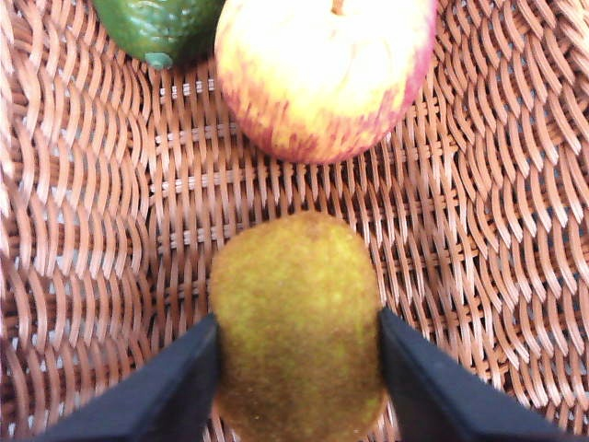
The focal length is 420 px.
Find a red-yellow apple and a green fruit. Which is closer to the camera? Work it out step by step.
Red-yellow apple: at (322, 75), depth ≈ 11.7 cm
Green fruit: at (157, 28), depth ≈ 14.9 cm
Compare the depths: 11.7 < 14.9
Closer: red-yellow apple
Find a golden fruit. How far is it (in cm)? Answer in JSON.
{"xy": [296, 322], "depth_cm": 11.0}
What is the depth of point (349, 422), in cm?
11.1
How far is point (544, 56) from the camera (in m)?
0.142
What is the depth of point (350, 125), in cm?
12.8
